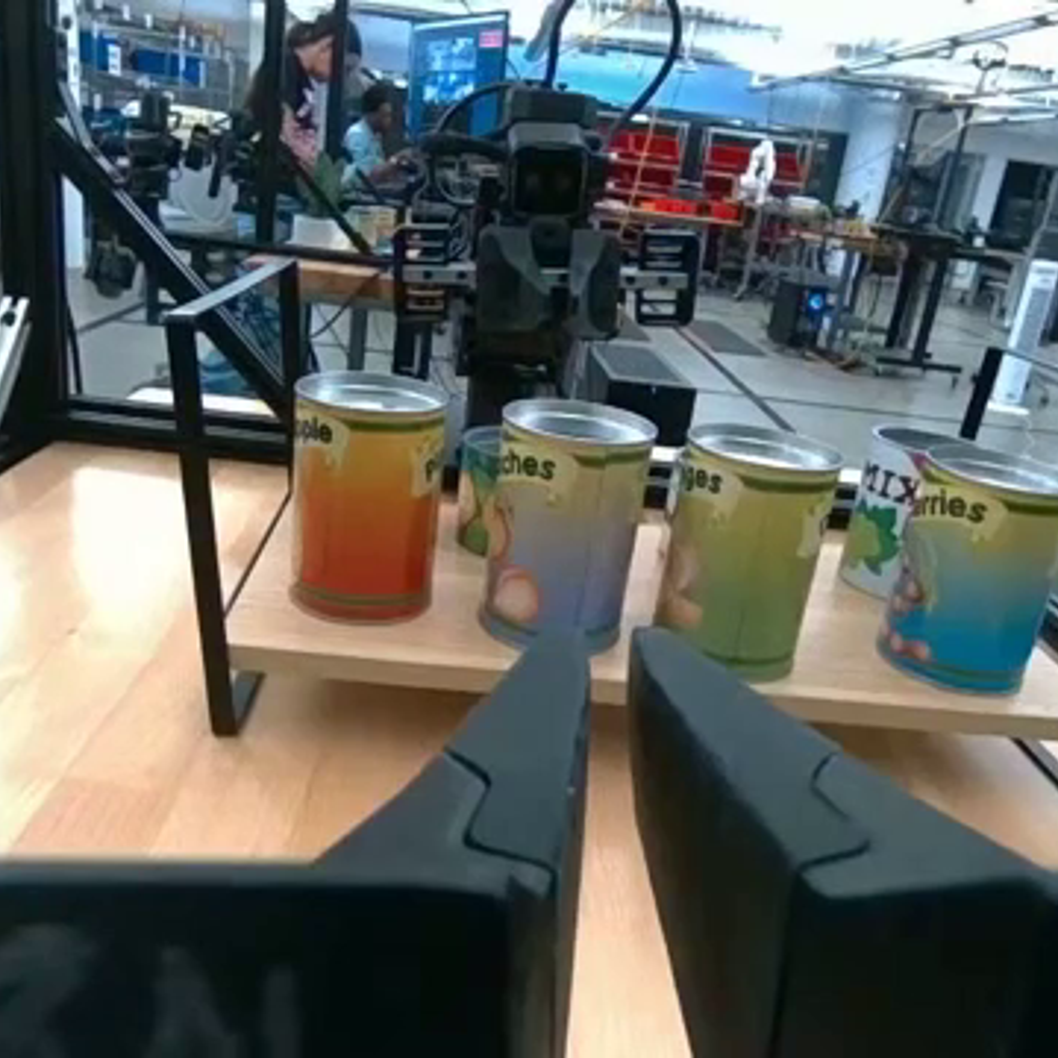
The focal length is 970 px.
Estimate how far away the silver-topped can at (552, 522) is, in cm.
42.0
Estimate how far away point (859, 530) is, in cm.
53.3
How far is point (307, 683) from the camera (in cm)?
46.4
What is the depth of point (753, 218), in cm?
415.1
